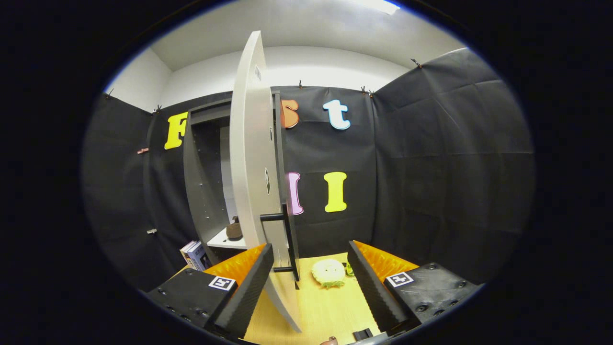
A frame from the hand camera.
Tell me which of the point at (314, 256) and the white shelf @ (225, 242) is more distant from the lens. the point at (314, 256)
